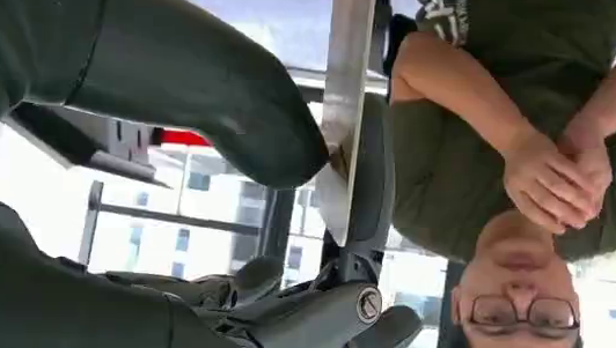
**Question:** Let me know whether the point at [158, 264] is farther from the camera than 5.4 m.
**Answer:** nope

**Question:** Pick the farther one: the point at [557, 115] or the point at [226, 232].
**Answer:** the point at [226, 232]

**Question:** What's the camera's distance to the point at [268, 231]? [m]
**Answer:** 3.62 m

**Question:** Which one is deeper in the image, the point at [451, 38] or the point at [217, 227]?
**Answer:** the point at [217, 227]

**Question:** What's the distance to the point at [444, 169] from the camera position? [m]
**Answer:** 0.86 m

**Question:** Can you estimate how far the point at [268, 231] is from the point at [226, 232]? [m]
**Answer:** 0.38 m

